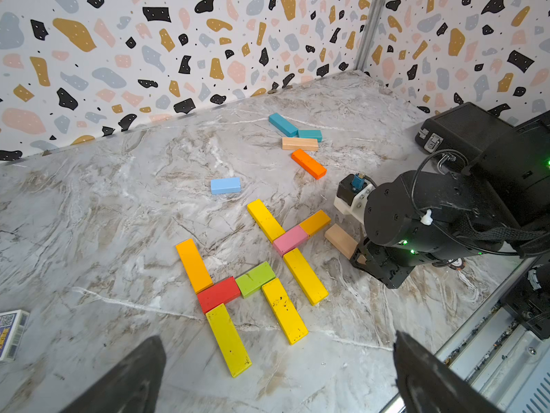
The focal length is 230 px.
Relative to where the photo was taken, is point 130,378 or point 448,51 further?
point 448,51

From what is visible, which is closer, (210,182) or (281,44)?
(210,182)

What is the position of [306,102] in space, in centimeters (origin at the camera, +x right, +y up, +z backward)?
(9.4, 29.2, -70.5)

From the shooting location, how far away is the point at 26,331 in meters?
0.322

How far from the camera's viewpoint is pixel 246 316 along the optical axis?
34.7 cm

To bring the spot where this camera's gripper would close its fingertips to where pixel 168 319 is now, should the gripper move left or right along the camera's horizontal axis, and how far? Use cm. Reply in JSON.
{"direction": "left", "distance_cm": 15.8}

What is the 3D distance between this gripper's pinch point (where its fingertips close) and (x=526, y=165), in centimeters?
23.2

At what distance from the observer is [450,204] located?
0.600 feet

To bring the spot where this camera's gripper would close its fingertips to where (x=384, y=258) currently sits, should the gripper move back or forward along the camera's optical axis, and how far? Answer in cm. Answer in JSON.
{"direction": "forward", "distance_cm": 20.2}

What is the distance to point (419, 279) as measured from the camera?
1.300 ft

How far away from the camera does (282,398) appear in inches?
11.50

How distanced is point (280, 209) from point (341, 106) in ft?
1.367

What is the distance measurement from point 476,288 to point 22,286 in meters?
0.741

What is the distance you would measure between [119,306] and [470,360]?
52.8cm

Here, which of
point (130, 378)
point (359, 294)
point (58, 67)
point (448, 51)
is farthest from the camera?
point (448, 51)

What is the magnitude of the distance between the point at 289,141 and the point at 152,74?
0.355 metres

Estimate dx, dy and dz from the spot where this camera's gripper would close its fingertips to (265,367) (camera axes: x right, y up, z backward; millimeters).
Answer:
(-14, -153, -217)

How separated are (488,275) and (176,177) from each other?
0.629m

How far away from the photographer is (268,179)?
20.20 inches

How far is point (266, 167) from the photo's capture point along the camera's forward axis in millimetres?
533

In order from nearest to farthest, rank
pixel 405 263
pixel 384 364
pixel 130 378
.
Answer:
1. pixel 130 378
2. pixel 405 263
3. pixel 384 364

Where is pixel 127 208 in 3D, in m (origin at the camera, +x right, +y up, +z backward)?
(-0.284, -0.003, -0.449)

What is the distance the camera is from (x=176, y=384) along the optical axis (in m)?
0.294

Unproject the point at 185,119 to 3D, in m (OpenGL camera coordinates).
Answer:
(-0.231, 0.210, -0.611)

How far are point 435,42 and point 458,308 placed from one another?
27.63 inches

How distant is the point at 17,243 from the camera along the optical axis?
0.397 meters
